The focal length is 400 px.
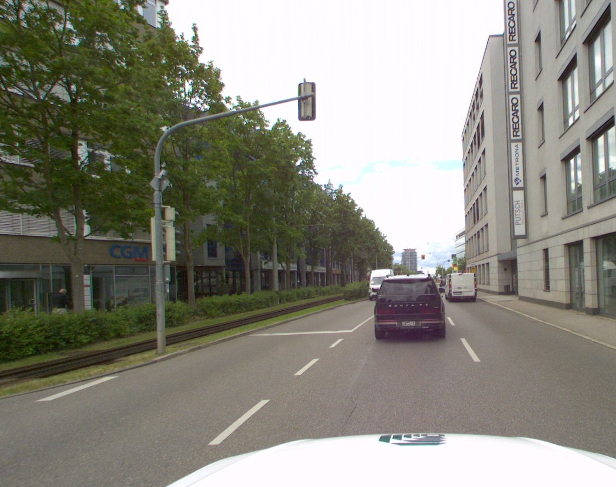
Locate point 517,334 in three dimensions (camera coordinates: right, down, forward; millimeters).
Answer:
(5608, 2381, 9732)

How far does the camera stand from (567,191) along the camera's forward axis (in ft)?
50.0

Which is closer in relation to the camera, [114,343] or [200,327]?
[114,343]

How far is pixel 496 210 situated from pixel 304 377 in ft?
92.8

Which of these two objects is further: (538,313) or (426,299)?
(538,313)

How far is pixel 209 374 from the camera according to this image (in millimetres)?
7803

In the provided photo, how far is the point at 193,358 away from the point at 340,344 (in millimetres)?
3348

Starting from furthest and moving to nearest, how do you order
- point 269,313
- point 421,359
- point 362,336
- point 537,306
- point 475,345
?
point 269,313 > point 537,306 > point 362,336 > point 475,345 > point 421,359

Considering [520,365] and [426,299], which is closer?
[520,365]

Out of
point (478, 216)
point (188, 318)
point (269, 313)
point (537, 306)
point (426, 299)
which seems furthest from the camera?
point (478, 216)

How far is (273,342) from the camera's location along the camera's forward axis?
11850mm

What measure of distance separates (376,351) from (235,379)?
308 centimetres

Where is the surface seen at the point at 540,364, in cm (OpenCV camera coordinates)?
(403, 207, 621)

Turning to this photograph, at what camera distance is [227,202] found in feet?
84.2

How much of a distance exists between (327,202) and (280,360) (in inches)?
1455

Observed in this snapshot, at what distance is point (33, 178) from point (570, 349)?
16.0m

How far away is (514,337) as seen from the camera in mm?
9258

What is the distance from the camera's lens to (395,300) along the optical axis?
9398 mm

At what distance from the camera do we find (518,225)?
68.1 feet

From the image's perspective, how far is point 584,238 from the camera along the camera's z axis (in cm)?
1296

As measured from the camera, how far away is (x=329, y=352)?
29.6 feet

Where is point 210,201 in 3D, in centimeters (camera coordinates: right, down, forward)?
(-471, -206, 2322)

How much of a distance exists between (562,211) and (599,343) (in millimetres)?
9357
